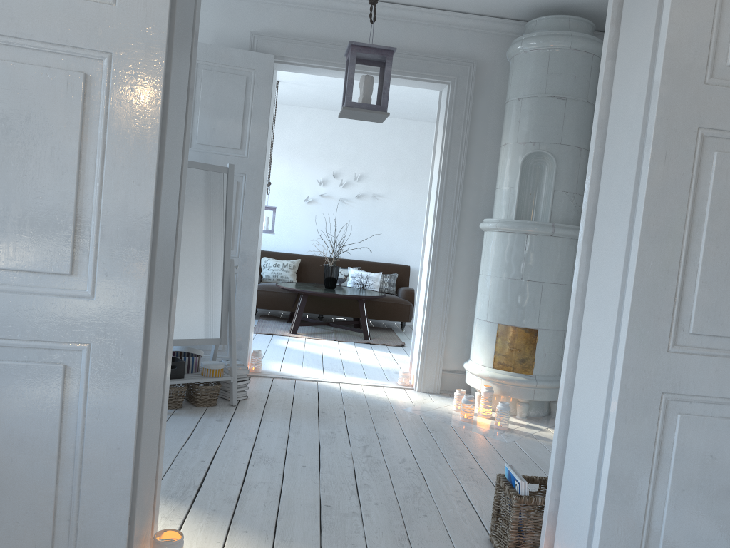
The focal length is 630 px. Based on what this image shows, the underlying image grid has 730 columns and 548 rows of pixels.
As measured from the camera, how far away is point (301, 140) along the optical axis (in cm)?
856

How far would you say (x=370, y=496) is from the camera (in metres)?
2.73

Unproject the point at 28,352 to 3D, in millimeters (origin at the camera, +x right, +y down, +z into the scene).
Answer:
(-832, 164, 1564)

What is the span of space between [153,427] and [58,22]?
110 centimetres

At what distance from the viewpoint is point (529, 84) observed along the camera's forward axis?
169 inches

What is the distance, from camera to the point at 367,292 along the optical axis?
7.53 meters

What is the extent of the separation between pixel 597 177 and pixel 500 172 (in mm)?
2524

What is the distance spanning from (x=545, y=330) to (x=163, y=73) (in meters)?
3.30

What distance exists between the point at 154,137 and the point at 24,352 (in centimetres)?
62

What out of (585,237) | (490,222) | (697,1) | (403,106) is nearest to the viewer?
(697,1)

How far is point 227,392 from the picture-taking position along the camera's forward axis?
13.2ft

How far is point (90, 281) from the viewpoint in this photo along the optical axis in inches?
62.1

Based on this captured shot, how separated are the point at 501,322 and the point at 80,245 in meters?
3.23

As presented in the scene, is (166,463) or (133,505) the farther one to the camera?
(166,463)

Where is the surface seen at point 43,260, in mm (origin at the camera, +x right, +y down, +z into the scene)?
(-787, -62, 1545)

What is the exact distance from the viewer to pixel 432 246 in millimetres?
4769

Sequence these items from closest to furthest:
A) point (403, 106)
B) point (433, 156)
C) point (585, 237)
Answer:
point (585, 237) < point (433, 156) < point (403, 106)

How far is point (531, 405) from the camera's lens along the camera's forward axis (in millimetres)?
4388

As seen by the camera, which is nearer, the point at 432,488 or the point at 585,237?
the point at 585,237

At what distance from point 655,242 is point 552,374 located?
2760 millimetres

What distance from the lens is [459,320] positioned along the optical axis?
4857mm

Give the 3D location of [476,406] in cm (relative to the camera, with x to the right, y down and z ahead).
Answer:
(79, 86, 449)

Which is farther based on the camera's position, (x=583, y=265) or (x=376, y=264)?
(x=376, y=264)
